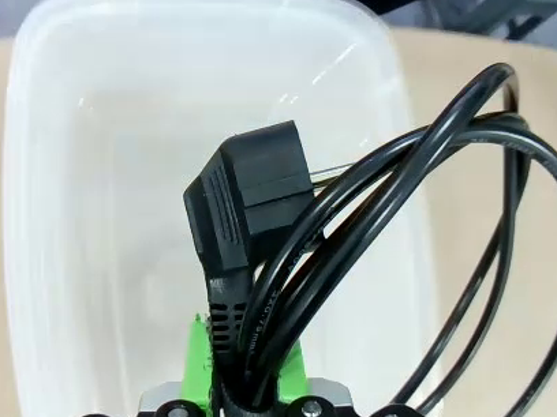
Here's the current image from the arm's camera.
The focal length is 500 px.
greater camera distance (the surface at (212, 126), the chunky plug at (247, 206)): The surface at (212, 126)
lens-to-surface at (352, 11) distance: 0.27 meters
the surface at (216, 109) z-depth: 0.35 meters
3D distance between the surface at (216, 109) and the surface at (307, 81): 0.07 meters
